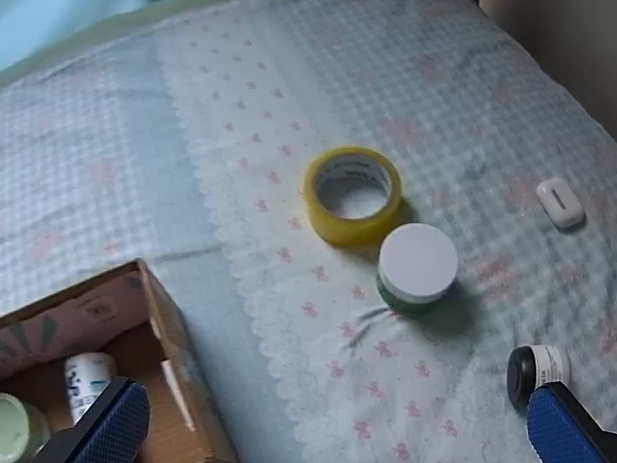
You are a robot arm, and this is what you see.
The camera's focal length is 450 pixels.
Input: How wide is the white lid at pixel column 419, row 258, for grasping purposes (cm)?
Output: 6.9cm, roughly.
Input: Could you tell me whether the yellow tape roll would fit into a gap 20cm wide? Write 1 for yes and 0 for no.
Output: 1
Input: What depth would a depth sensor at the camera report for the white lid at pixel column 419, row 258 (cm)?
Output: The depth is 38.3cm.
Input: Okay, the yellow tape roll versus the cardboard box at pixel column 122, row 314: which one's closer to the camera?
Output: The cardboard box is nearer.
